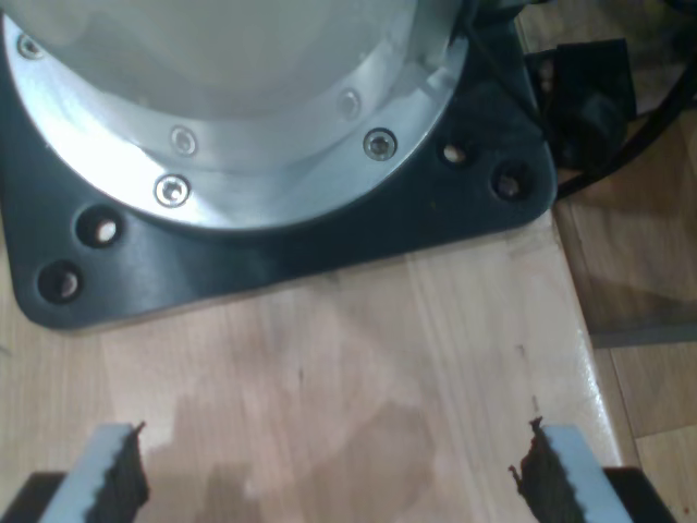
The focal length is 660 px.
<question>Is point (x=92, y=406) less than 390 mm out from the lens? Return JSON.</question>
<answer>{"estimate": true}</answer>
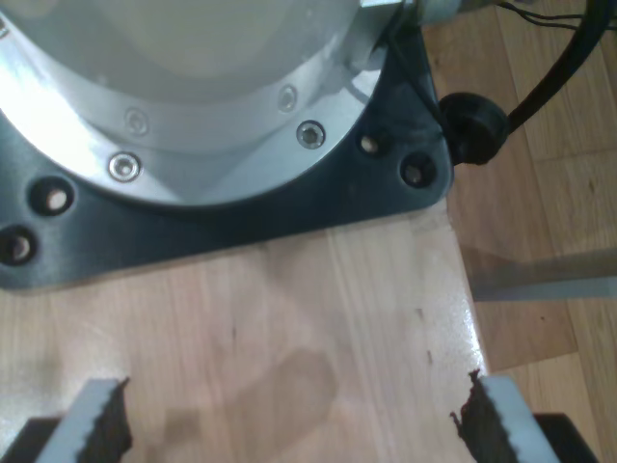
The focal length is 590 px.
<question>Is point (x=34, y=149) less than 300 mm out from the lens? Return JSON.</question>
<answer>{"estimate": true}</answer>
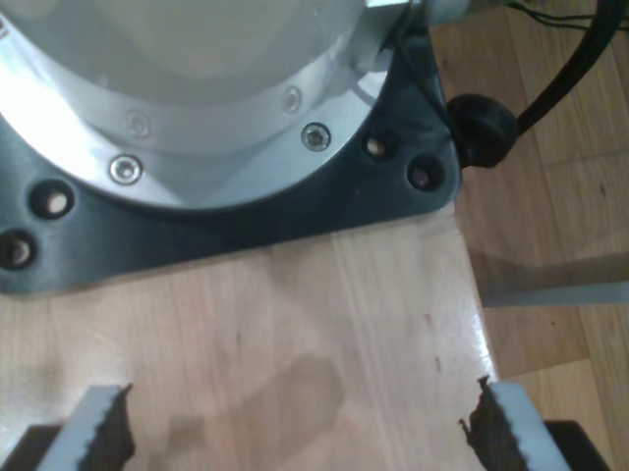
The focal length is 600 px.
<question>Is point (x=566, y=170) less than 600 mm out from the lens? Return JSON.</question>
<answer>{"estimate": false}</answer>
